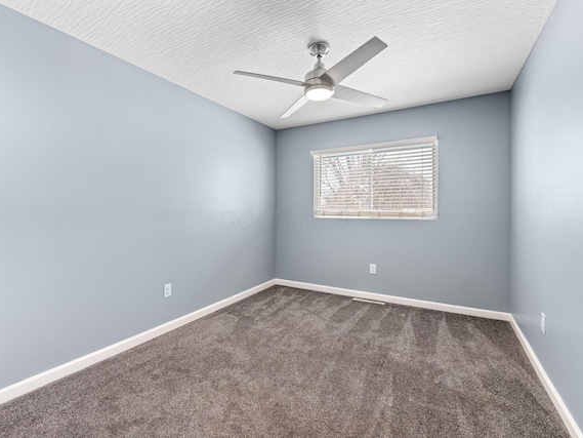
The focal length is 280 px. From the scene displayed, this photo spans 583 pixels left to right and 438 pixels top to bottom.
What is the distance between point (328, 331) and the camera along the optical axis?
2634mm

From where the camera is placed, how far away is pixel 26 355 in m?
1.71

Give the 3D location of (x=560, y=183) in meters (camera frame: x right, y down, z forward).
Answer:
(1.54, -0.21, 1.65)

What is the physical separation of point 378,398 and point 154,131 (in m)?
2.67

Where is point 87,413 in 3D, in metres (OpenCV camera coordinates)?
(-1.14, 1.09, 1.53)

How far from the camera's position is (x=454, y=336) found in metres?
2.54

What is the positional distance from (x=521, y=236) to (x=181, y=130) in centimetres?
326

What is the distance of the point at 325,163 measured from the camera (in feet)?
13.0

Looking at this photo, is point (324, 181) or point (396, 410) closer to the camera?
point (396, 410)

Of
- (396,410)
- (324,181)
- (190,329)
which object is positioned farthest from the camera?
(324,181)

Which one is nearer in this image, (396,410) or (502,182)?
(396,410)

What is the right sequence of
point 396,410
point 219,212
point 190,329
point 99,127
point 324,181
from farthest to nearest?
point 324,181
point 219,212
point 190,329
point 99,127
point 396,410

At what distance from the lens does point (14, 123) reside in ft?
5.39

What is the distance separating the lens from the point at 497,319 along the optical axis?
9.71 ft

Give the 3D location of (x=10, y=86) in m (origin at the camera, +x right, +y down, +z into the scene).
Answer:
(-1.68, -0.79, 1.62)

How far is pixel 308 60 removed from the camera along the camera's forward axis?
2300 millimetres

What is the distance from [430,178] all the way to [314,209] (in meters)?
1.50

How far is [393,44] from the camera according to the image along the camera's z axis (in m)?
2.09

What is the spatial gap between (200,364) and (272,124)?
313 centimetres

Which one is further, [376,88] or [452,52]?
[376,88]

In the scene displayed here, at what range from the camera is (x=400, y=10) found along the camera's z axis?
1745 millimetres

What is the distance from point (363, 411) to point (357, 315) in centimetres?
148

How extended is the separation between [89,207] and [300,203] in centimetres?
261
